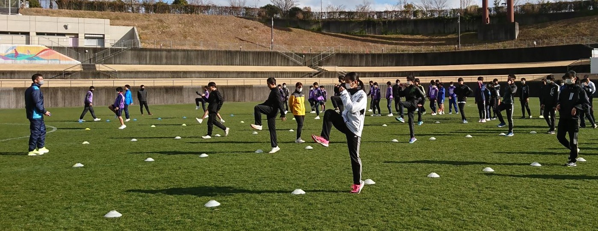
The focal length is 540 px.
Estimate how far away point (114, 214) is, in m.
6.79
